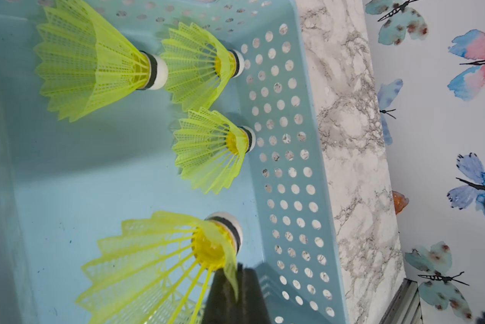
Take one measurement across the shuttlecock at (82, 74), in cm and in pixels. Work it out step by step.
True size: about 5.9 cm
Endpoints: (56, 110), (116, 30)
Size in pixels = sqrt((116 - 56)^2 + (110 - 30)^2) = 100 px
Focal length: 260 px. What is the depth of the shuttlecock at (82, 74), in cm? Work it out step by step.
Distance from the camera = focal length * true size / size in pixels = 260 * 5.9 / 100 = 15.3 cm
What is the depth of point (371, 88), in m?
0.538
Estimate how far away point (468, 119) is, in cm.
49.8
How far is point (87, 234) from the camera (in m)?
0.170
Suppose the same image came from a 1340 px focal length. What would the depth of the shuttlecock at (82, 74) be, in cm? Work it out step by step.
Distance from the camera = focal length * true size / size in pixels = 1340 * 5.9 / 100 = 79.1 cm
